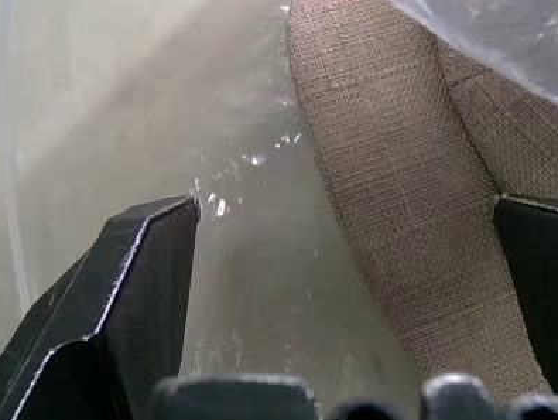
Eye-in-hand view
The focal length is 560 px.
Q1. Quick one: depth of the cap at (428, 234), in metres? Roughly is fine.
A1. 0.11 m or so.

Q2. What's the z-distance of pixel (167, 120) from the camera, in metres? Roughly is fine.
A2. I'd estimate 0.13 m.

Q3. Pixel (117, 75) is how far from the camera, in metres? Roughly is fine.
A3. It's roughly 0.13 m from the lens.

Q4. how far the cap at (428, 234) from pixel (167, 120)
I need it in metres. Roughly is fine.
A4. ~0.07 m

Q5. Let me know whether pixel (303, 328) is farther from the camera than 0.09 m. Answer yes or no.
A5. Yes.

Q6. Tell me how far it is between pixel (455, 294) and pixel (408, 123). I need it in metres. Roughly is fine.
A6. Estimated: 0.04 m.

Q7. how far away is pixel (408, 123) from the camera in this shot
I need it in metres. Roughly is fine.
A7. The camera is 0.11 m from pixel (408, 123).

